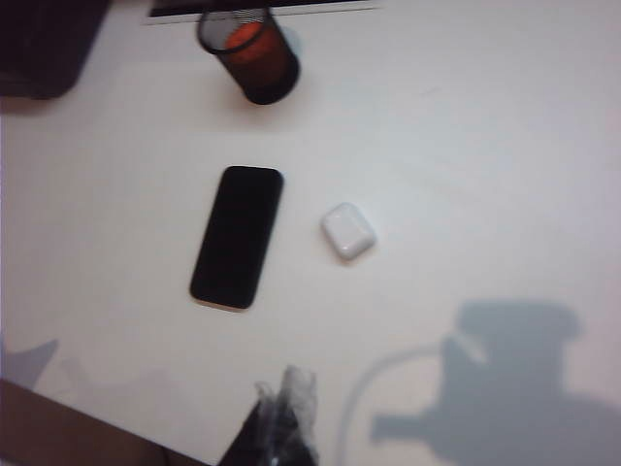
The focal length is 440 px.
Query: What's the approach-axis offset to the phone from the fingertips, in millimetres? Write numbers in words.
Result: Three hundred thirty-three millimetres
Query: Relative to my fingertips, how far to the side is the phone, in millimetres? Write numbers in words.
Result: Ninety-four millimetres left
